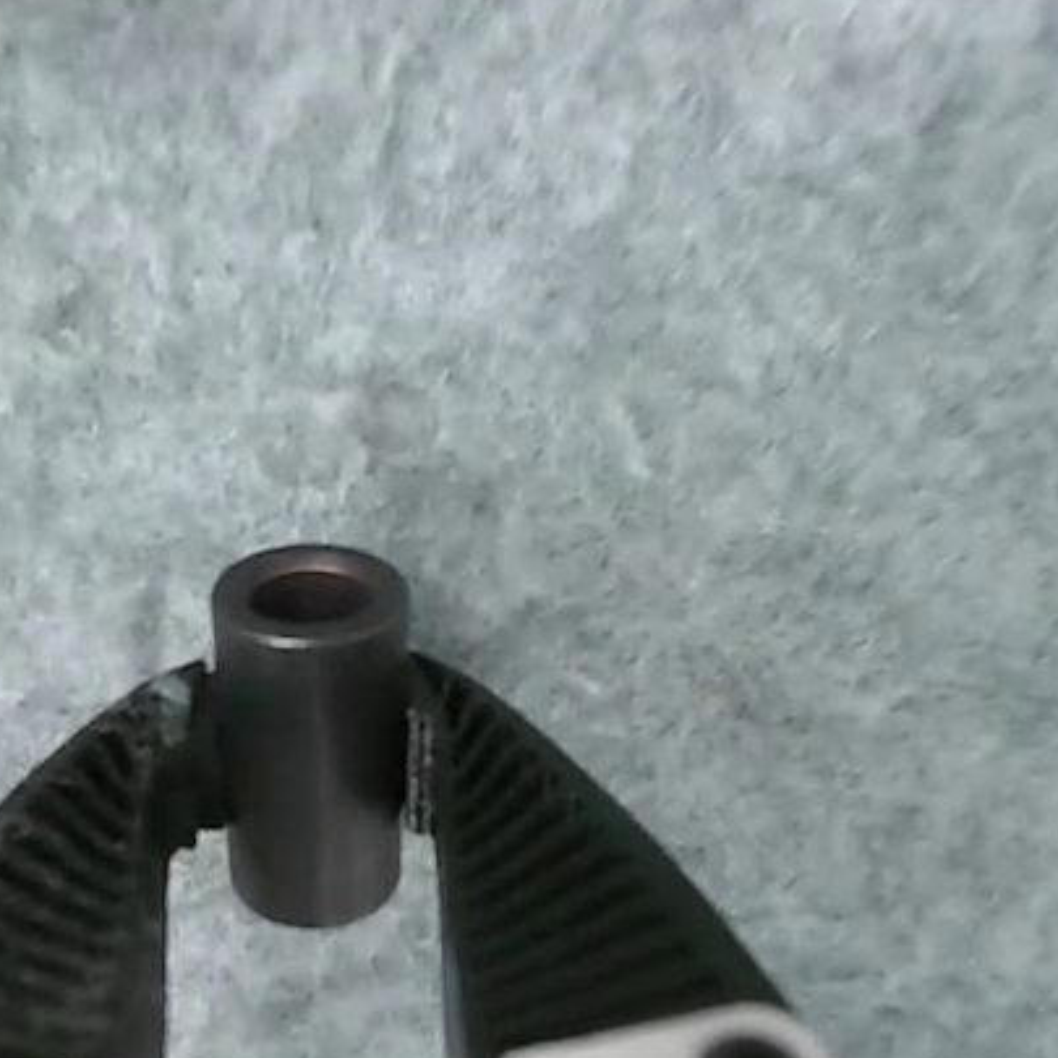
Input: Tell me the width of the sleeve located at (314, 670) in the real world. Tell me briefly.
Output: Around 1.9 cm, I'd say.
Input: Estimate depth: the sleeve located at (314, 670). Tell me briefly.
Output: That's 11.2 cm.
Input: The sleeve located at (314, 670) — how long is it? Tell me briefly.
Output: Around 4.1 cm long.
